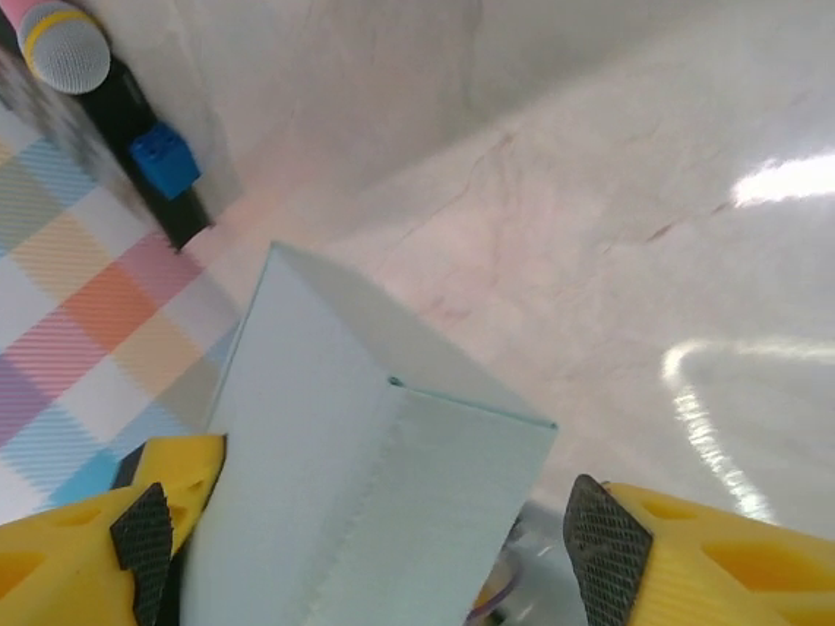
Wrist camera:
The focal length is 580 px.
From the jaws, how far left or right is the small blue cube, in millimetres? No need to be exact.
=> left 148 millimeters
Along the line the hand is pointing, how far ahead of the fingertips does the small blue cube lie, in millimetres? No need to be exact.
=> 351 millimeters
